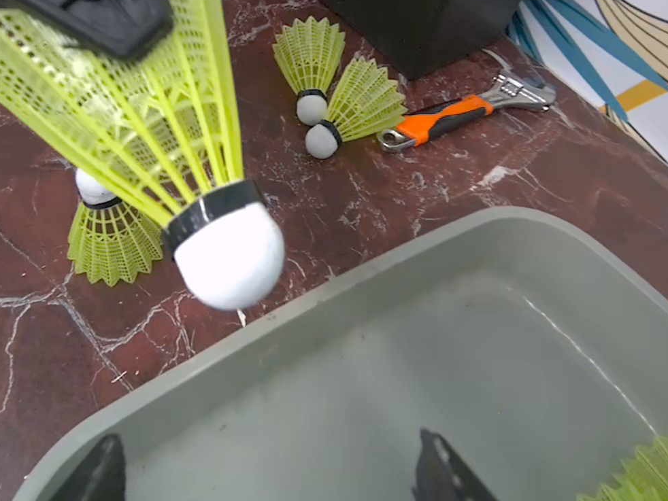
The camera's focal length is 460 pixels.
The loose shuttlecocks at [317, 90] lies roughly 322 millimeters from the fingertips.
